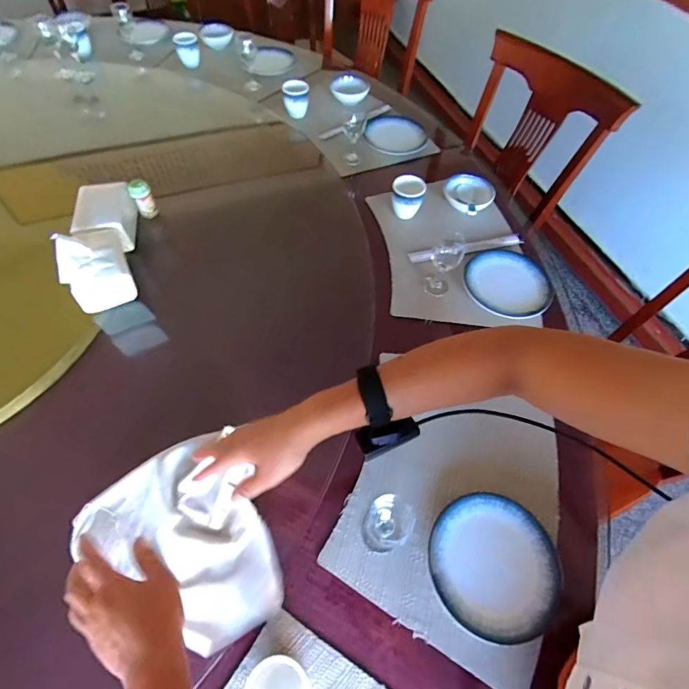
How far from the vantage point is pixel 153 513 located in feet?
1.785

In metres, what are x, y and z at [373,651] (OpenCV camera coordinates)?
(0.038, 0.392, 0.531)

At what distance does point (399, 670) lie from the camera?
524 mm

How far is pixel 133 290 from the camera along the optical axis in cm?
72.6

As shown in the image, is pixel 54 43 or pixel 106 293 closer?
pixel 106 293

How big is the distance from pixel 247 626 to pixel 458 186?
95.9cm

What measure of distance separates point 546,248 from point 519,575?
156.5cm

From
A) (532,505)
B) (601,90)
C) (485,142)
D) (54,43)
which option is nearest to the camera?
(532,505)

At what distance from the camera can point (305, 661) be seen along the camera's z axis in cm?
51.4

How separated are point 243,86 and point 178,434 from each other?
3.508 feet

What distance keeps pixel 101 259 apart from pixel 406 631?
74.2cm

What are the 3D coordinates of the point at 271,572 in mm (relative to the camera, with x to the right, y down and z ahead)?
(-94, 294, 534)

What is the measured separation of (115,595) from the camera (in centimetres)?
39.1

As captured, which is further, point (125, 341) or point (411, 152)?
point (411, 152)

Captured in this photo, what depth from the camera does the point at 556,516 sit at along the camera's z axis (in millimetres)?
613

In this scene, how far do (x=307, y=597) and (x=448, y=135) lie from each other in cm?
116.6

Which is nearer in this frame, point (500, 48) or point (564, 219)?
point (500, 48)

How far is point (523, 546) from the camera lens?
1.900 feet

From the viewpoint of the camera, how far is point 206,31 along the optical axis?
126.0cm

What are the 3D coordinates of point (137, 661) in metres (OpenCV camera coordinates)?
(-0.173, 0.265, 0.350)

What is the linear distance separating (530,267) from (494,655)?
67.4cm

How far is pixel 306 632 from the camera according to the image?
531mm

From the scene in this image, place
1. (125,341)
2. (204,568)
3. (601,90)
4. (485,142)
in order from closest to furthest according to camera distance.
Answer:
(204,568), (125,341), (601,90), (485,142)
